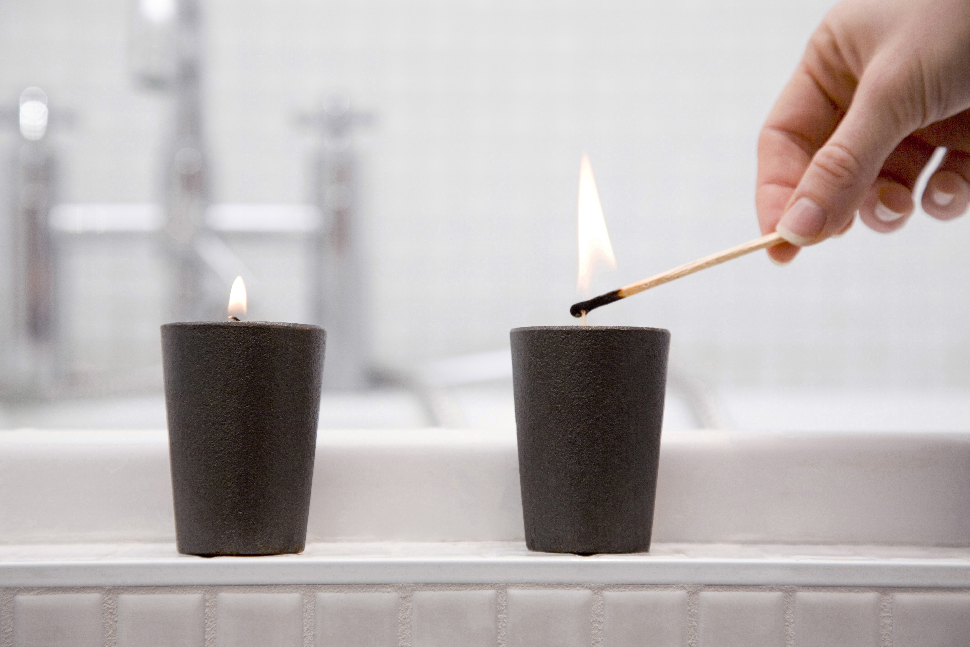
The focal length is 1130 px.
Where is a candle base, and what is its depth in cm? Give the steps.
Pixel: (241, 434)
Edges: (240, 554), (243, 321)
Span in the image = sqrt((243 - 240)^2 + (554 - 321)^2) = 233 px
Physical span: about 6.0 cm
Depth = focal length * physical span / span in the image = 1130 * 6.0 / 233 = 29.1 cm
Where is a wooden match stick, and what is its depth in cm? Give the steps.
Pixel: (676, 273)
Edges: (569, 311), (779, 236)
Span in the image = sqrt((779 - 569)^2 + (311 - 236)^2) = 223 px
Physical span: about 6.0 cm
Depth = focal length * physical span / span in the image = 1130 * 6.0 / 223 = 30.4 cm
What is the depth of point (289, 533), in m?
0.29
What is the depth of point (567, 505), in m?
0.30
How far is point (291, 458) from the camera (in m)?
0.29
